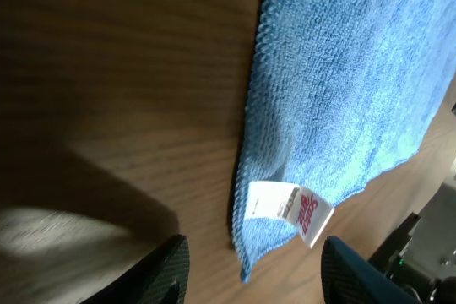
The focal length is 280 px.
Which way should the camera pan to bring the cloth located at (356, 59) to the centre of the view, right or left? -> right
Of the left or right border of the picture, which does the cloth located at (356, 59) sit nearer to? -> right
